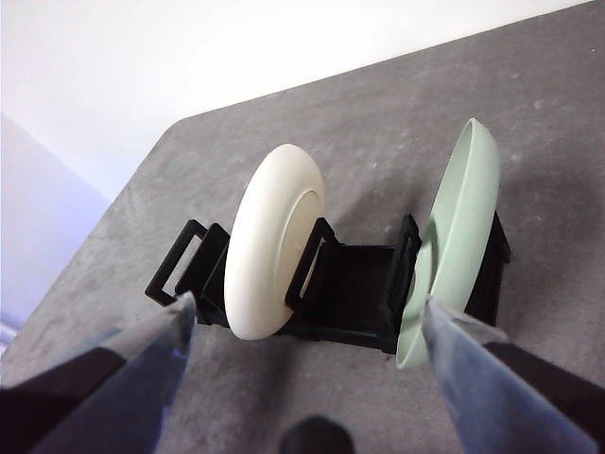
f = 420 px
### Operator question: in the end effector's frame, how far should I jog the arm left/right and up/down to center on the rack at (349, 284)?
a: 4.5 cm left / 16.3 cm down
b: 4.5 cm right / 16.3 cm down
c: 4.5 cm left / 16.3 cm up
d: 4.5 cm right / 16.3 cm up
b

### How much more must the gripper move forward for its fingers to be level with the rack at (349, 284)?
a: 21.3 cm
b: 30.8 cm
b

